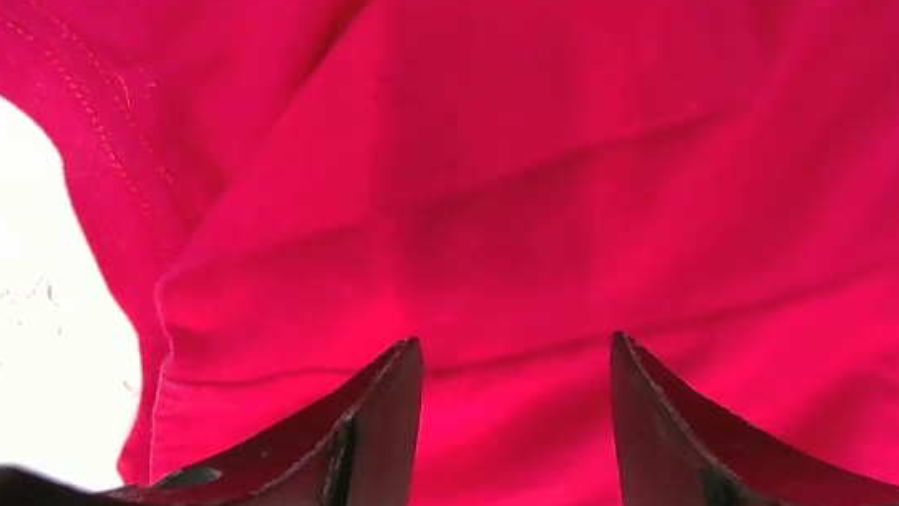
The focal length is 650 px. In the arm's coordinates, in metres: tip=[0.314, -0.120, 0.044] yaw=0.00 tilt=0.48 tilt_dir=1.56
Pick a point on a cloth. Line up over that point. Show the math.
Cloth: at (505, 121)
Spot straight below the gripper: (513, 310)
Gap right in the image ≈ -0.002 m
Gap up in the image ≈ 0.049 m
Image right, in the arm's axes = (cos(yaw), sin(yaw)) = (cos(0.00), sin(0.00)) = (1.000, 0.000)
Image up, in the arm's axes = (-sin(yaw), cos(yaw)) = (0.000, 1.000)
Move = gap right × image right + gap up × image up = -0.002 × (1.000, 0.000) + 0.049 × (0.000, 1.000) = (-0.002, 0.049) m
New position = tip + move = (0.314, -0.120) + (-0.002, 0.049) = (0.312, -0.071) m
Distance to move = √((-0.002)² + 0.049²) = 0.049 m
Already lined up (within 0.02 m)? 0.049 ≥ 0.02, so no
